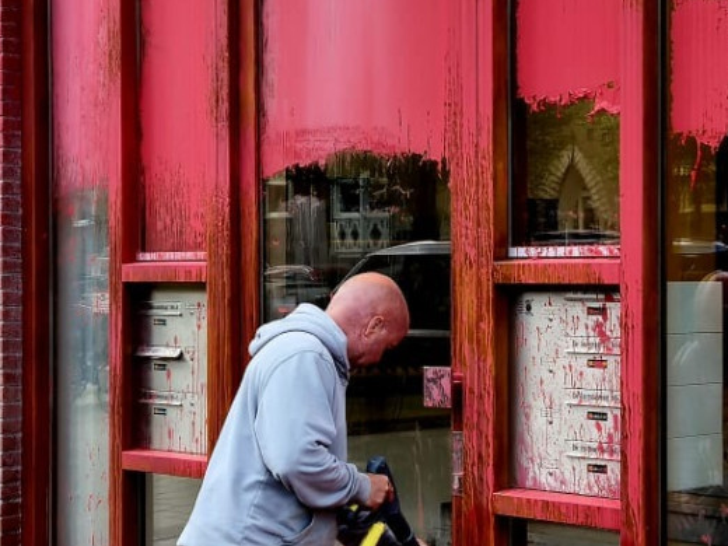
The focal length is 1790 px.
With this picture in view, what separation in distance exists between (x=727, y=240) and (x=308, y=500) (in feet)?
4.88

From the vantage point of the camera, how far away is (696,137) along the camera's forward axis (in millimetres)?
5338

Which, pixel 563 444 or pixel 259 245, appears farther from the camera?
pixel 259 245

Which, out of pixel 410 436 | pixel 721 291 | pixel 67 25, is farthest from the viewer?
pixel 67 25

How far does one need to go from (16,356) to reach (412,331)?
2248 mm

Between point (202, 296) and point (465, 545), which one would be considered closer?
point (465, 545)

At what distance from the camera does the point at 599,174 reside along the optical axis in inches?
220

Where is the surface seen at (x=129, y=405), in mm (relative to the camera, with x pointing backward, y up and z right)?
(-7376, -544, -962)

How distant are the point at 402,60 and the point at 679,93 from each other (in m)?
1.19

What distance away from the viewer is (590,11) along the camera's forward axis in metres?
5.58

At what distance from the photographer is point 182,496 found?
725 centimetres

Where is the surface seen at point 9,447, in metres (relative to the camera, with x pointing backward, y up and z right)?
(-7.67, -0.74, -1.51)

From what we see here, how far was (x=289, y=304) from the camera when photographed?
6707 mm

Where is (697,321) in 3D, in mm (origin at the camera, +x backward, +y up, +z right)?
(-5363, -145, 1005)

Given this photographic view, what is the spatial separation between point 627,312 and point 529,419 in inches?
23.8

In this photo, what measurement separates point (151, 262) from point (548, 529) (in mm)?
2204

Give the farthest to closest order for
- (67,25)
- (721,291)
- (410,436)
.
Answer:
(67,25)
(410,436)
(721,291)

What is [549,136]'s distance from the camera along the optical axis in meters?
5.74

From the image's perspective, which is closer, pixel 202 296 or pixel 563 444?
pixel 563 444

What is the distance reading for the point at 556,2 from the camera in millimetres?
5680

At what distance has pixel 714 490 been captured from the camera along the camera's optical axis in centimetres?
533

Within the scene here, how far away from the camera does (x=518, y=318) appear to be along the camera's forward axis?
5.85 m

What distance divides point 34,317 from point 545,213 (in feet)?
9.19
